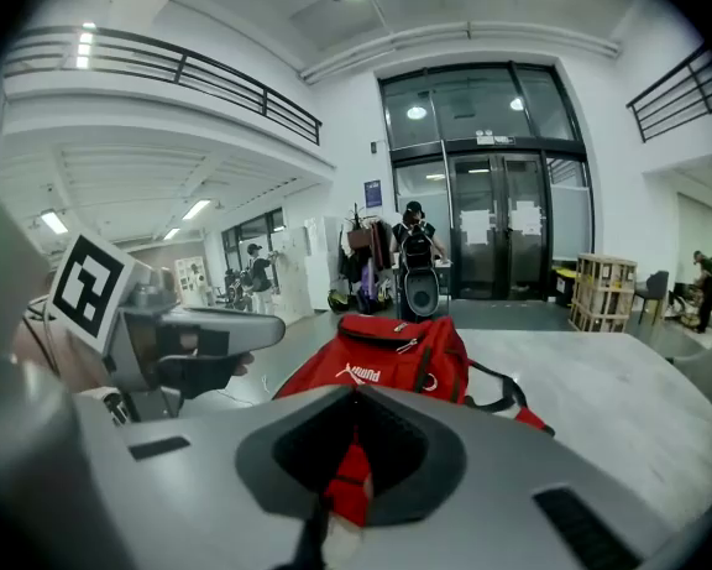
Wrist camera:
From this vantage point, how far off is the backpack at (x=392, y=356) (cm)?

~35.4 centimetres

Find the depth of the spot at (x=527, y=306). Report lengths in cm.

~235.2 centimetres

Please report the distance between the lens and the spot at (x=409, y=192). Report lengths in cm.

~307.9 centimetres

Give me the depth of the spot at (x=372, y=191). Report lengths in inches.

~118.3 inches

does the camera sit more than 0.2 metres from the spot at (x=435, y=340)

yes

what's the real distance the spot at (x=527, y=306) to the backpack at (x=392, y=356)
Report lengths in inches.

~131.2 inches

